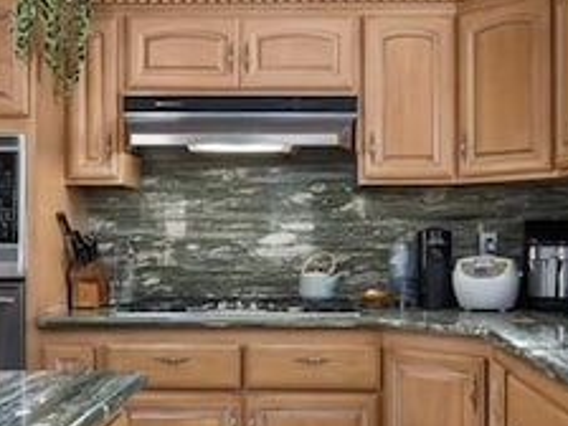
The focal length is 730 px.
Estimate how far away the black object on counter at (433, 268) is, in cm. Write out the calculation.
Edge pixels: (436, 226), (435, 310)
Actual size: about 35.0 cm
Apparent size = sqrt((436 - 435)^2 + (310 - 226)^2) = 84 px
Distance = focal length * actual size / apparent size = 730 * 35.0 / 84 = 304.2 cm
